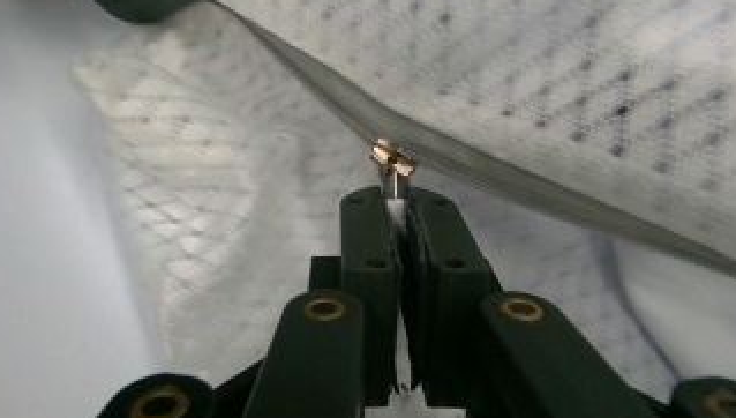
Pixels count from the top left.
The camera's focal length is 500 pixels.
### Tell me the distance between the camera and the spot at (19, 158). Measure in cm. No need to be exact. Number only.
12

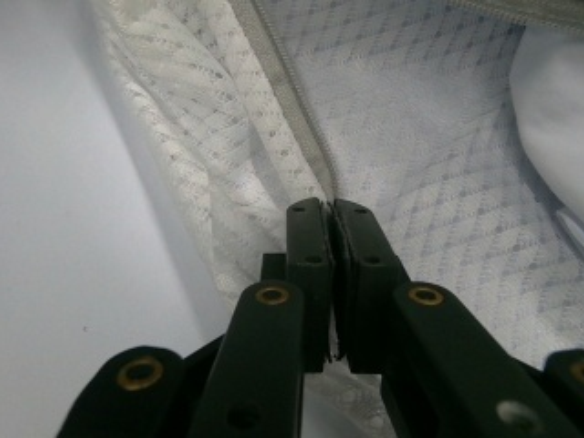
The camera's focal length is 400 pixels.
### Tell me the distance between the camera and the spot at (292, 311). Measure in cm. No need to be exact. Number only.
6

